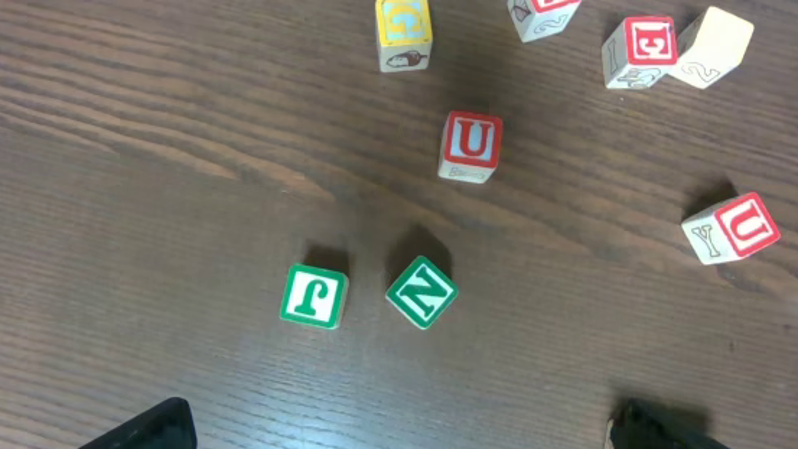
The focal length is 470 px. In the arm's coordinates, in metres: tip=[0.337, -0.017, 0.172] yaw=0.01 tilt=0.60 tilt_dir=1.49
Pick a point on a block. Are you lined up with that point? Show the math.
Block: at (732, 230)
Where the gripper would land if lowered straight down: (379, 361)
Error right in the image: about 0.196 m
Error up in the image: about 0.076 m
Image right, in the arm's axes = (cos(yaw), sin(yaw)) = (cos(0.01), sin(0.01)) = (1.000, 0.010)
Image up, in the arm's axes = (-sin(yaw), cos(yaw)) = (-0.010, 1.000)
Move = error right * image right + error up * image up = 0.196 * (1.000, 0.010) + 0.076 * (-0.010, 1.000) = (0.195, 0.078) m
Goal = tip + move = (0.337, -0.017) + (0.195, 0.078) = (0.532, 0.061) m
Distance to move = sqrt(0.195^2 + 0.078^2) = 0.210 m
Lined up (within 0.02 m)? 0.210 >= 0.02, so no
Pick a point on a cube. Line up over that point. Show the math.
Cube: at (638, 49)
Where the gripper would land if lowered straight down: (379, 361)
Error right in the image: about 0.147 m
Error up in the image: about 0.181 m
Image right, in the arm's axes = (cos(yaw), sin(yaw)) = (cos(0.01), sin(0.01)) = (1.000, 0.010)
Image up, in the arm's axes = (-sin(yaw), cos(yaw)) = (-0.010, 1.000)
Move = error right * image right + error up * image up = 0.147 * (1.000, 0.010) + 0.181 * (-0.010, 1.000) = (0.145, 0.182) m
Goal = tip + move = (0.337, -0.017) + (0.145, 0.182) = (0.482, 0.165) m
Distance to move = sqrt(0.145^2 + 0.182^2) = 0.233 m
Lined up to begin with (within 0.02 m)? 0.233 >= 0.02, so no
